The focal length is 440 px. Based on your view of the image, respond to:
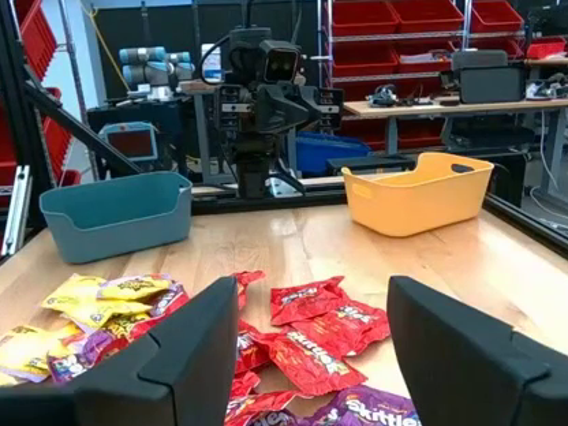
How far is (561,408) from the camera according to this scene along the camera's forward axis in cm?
5.3

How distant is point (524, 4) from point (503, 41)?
433 millimetres

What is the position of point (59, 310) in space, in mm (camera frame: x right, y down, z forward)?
(-225, 98, 436)

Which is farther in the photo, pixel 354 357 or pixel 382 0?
pixel 382 0

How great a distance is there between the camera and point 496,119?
271.3cm

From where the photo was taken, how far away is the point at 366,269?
1.739ft

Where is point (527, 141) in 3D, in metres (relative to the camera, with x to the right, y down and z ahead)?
(1.435, -0.422, 2.639)

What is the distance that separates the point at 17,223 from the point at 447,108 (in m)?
2.320

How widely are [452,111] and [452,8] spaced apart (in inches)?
39.05

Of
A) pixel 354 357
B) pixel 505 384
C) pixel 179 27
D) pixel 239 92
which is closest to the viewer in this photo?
pixel 505 384

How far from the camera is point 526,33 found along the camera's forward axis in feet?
9.704

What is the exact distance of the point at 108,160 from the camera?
765mm

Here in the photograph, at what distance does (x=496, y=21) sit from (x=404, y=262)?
3.203 m

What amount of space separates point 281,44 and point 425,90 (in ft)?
8.785

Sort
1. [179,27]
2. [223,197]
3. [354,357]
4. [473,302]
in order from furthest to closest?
[179,27], [223,197], [473,302], [354,357]

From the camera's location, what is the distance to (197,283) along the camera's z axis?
1.683ft

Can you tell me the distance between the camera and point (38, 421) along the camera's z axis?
0.114ft

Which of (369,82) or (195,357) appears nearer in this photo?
(195,357)

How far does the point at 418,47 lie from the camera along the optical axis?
120.70 inches

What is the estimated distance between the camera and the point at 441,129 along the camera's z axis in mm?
2995

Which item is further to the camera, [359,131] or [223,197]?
[359,131]

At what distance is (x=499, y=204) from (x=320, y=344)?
45.7cm

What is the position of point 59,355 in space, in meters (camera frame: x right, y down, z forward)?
(-0.188, 0.119, 0.364)
